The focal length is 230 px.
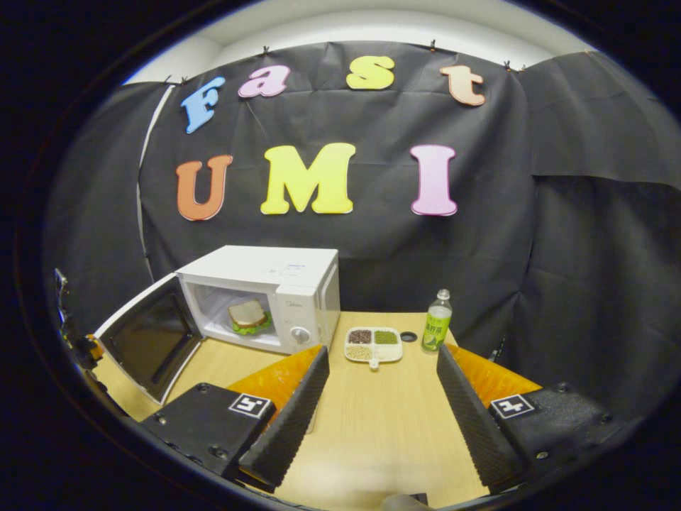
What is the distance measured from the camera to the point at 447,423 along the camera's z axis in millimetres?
286

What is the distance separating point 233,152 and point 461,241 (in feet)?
3.392

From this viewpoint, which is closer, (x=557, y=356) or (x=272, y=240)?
(x=557, y=356)

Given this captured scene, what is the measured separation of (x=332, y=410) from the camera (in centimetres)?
36.8

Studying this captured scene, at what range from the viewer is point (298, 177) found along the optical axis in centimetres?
84.2

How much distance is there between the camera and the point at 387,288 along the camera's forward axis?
2.894ft

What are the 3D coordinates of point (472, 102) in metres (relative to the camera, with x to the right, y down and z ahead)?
(0.498, -0.728, 0.607)

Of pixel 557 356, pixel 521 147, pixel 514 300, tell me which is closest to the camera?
pixel 557 356

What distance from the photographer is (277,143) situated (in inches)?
31.78

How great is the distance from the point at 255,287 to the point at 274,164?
0.620 metres

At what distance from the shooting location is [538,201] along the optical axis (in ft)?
2.043

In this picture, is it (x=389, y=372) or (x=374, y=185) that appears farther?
(x=374, y=185)

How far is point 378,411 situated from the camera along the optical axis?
0.354 meters

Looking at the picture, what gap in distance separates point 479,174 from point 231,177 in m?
1.004

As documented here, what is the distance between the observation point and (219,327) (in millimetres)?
598

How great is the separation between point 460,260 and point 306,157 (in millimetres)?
756

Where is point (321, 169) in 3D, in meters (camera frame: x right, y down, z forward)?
(-0.082, -0.376, 0.824)
